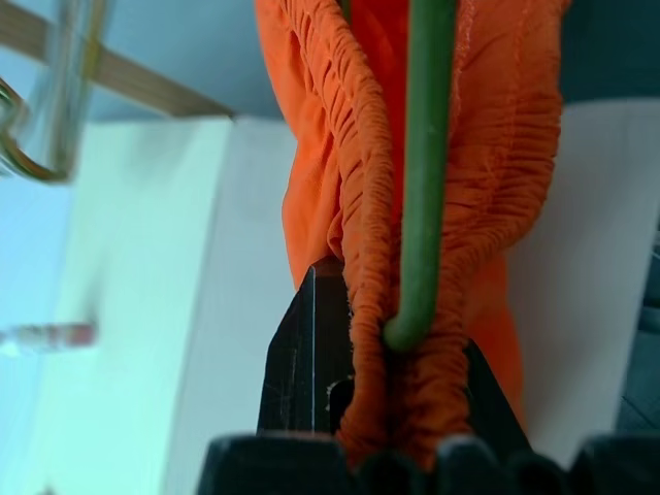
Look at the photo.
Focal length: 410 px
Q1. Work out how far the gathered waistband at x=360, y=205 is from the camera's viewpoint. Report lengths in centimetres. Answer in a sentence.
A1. The range from the camera to the gathered waistband at x=360, y=205 is 6.9cm.

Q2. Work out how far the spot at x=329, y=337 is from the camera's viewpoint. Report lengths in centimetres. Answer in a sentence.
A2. The range from the camera to the spot at x=329, y=337 is 6.2cm.

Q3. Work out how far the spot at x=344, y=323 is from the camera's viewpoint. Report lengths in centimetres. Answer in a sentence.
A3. The range from the camera to the spot at x=344, y=323 is 6.3cm.

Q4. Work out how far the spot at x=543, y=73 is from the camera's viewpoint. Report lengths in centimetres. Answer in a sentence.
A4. The range from the camera to the spot at x=543, y=73 is 8.3cm.

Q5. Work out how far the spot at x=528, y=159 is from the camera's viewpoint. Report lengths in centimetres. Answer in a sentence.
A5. The range from the camera to the spot at x=528, y=159 is 7.7cm.

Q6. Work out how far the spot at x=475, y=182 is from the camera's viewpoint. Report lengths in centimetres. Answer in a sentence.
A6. The range from the camera to the spot at x=475, y=182 is 7.4cm.

